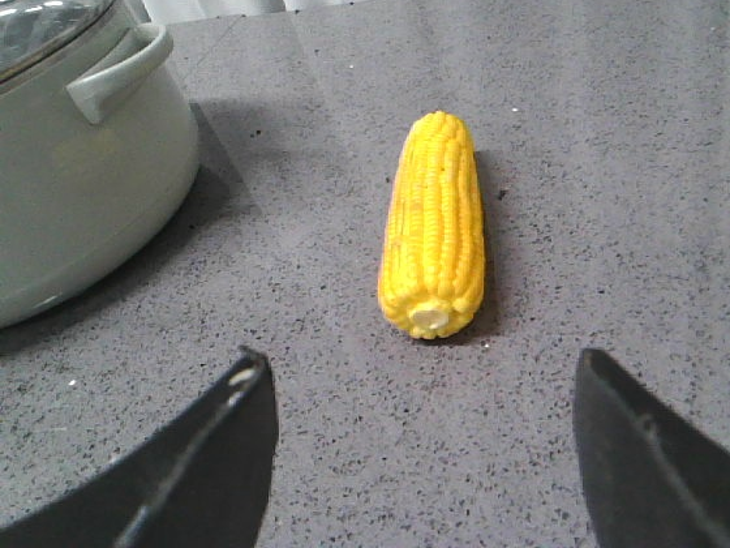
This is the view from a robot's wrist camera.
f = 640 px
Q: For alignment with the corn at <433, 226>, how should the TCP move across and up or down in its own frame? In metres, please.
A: right: 0.007 metres / down: 0.038 metres
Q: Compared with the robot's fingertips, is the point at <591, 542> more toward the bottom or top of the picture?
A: bottom
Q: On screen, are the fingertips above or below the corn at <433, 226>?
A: below
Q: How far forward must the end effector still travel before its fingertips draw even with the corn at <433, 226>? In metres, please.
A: 0.184 metres
